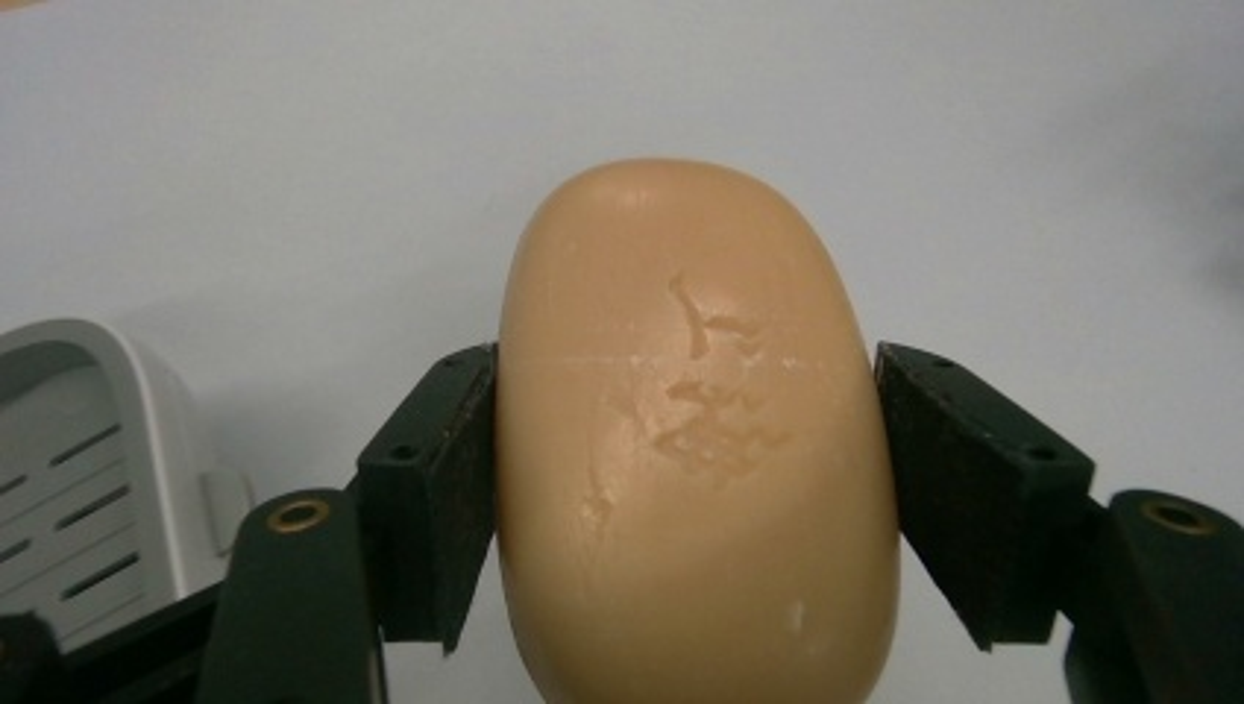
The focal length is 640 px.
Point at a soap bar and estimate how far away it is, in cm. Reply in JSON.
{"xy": [696, 526], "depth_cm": 7.5}
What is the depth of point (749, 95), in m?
0.275
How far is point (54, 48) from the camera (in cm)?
26.7
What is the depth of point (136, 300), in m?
0.211
